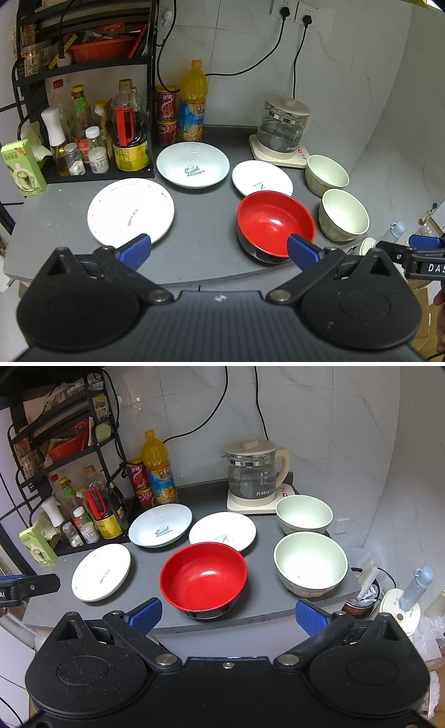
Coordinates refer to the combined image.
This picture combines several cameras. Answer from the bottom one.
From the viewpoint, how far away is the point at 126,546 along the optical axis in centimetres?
55.0

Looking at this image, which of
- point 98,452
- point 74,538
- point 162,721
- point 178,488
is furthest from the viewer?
point 178,488

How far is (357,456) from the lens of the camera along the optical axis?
0.711 m

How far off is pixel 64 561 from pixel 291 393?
0.964 metres

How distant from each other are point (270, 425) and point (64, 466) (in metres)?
0.772

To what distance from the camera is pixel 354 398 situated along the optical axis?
1.787 ft

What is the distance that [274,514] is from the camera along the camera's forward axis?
59.9 centimetres

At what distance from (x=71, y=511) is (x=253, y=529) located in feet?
1.920

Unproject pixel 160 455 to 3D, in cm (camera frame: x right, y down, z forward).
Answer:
(-20.2, -29.5, 55.9)

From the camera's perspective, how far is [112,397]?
0.453 meters

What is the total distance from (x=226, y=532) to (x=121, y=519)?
31.8 centimetres

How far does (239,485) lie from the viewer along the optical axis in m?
0.583

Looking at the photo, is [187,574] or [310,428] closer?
[187,574]

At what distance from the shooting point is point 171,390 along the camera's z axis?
494mm

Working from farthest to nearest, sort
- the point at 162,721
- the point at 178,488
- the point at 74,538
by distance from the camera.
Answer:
the point at 178,488, the point at 74,538, the point at 162,721

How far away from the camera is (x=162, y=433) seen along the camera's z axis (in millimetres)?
592

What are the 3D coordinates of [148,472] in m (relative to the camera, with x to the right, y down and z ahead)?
(-0.248, -0.250, 0.587)

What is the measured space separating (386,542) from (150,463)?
1080 mm

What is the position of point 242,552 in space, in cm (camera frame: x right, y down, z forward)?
(3.4, 0.0, 50.7)

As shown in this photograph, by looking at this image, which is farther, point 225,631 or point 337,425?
point 337,425

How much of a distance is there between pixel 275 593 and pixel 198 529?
0.275m

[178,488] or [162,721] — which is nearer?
[162,721]

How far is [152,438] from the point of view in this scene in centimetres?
53.2
